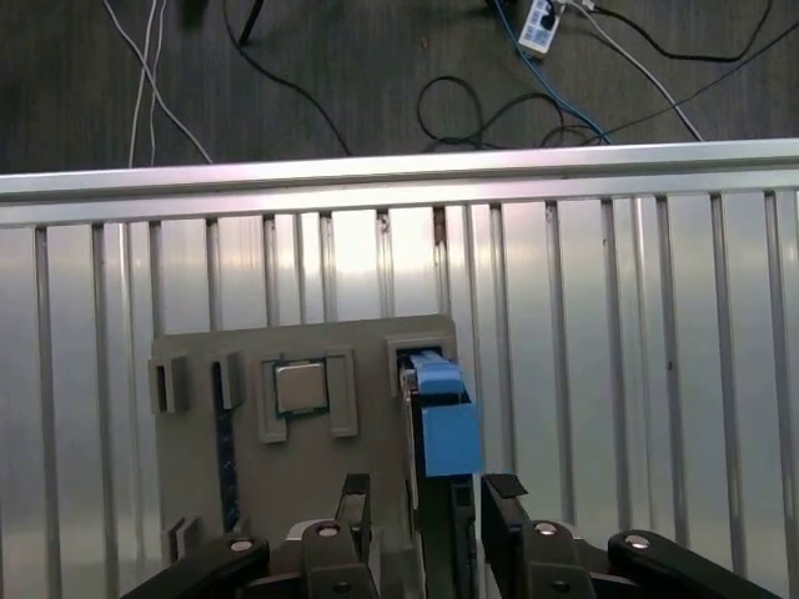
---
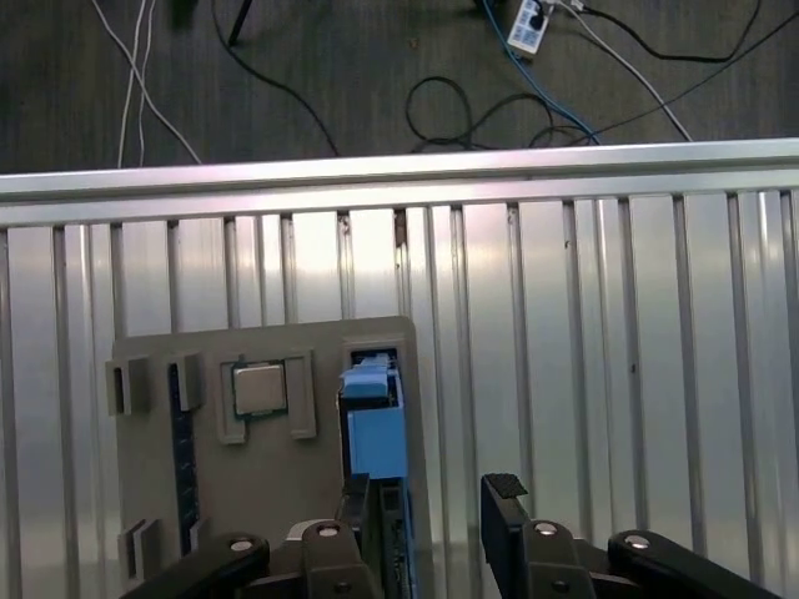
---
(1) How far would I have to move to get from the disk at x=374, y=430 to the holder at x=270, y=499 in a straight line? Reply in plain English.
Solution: In the real scene, the disk at x=374, y=430 and the holder at x=270, y=499 are separated by 18.6cm, point to point.
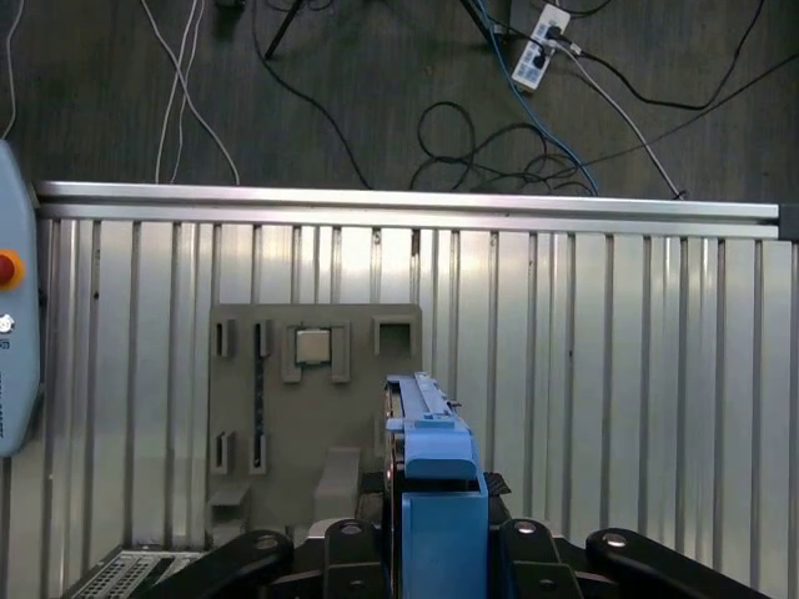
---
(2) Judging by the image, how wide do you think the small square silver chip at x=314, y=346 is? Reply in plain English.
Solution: The real width of the small square silver chip at x=314, y=346 is roughly 3.2cm.
